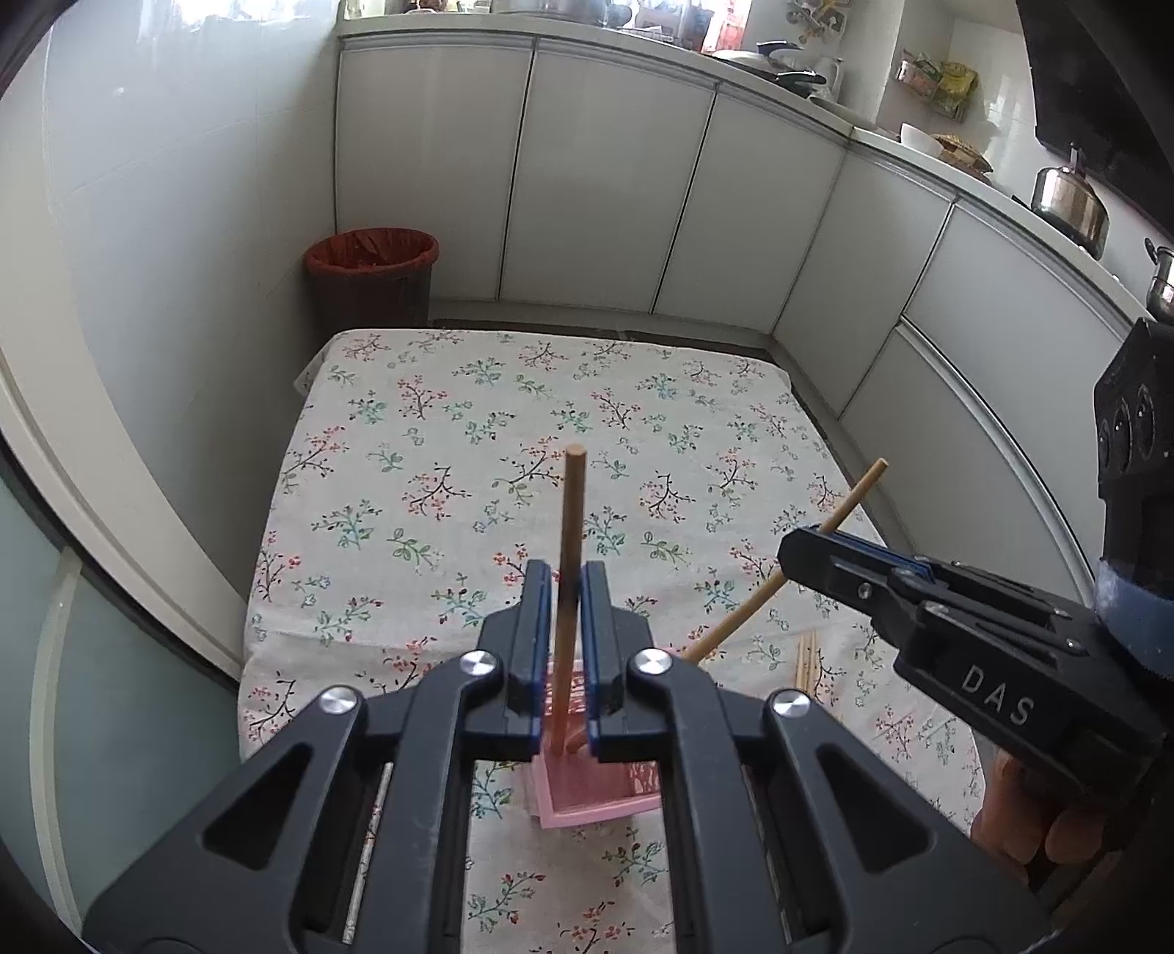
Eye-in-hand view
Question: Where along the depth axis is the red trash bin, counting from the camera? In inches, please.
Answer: 25.8 inches

